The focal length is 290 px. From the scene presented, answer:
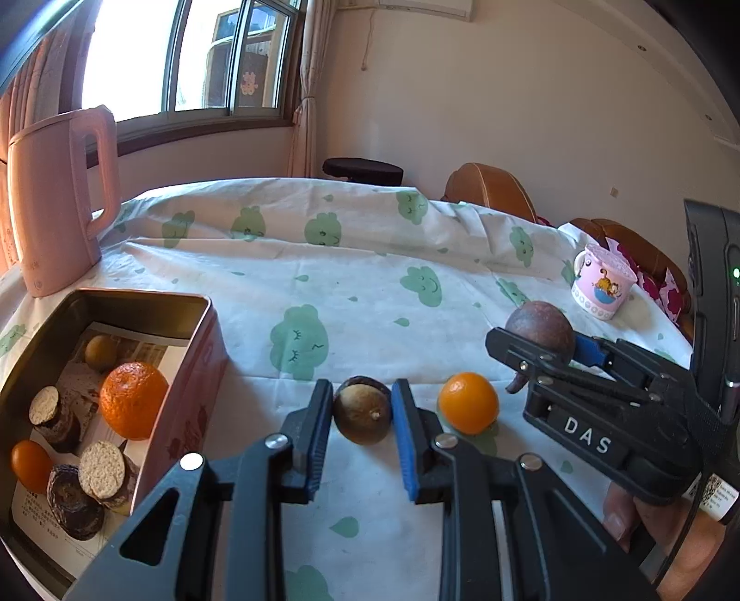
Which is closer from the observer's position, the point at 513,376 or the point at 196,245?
the point at 513,376

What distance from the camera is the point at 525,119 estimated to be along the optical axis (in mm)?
1644

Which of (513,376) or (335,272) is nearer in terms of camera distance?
(513,376)

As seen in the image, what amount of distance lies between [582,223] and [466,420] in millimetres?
2654

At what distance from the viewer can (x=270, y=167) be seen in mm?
1802

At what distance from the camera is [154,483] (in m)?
0.075

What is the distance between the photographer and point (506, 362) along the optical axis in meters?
0.139

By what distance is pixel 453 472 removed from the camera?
66 mm

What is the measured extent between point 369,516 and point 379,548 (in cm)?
1.9

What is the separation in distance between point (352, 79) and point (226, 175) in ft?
4.702

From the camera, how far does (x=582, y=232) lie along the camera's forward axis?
0.421 metres

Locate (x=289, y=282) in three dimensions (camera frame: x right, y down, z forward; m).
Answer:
(-0.068, -0.032, 0.260)

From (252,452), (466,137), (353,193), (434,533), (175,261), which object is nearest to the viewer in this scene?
(252,452)

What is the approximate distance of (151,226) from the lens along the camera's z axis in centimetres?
27.8

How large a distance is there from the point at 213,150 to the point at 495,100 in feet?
7.041

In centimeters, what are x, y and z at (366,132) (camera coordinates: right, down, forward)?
(3.8, -157.9, 206.8)

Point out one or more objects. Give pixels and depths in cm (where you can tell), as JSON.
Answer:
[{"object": "small orange", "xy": [468, 402], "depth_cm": 15.0}, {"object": "small brown wrinkled fruit", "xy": [362, 409], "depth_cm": 11.1}, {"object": "pink tin box", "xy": [192, 370], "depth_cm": 12.5}, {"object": "pink kettle", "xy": [60, 204]}]

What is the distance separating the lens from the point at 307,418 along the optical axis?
0.298 ft
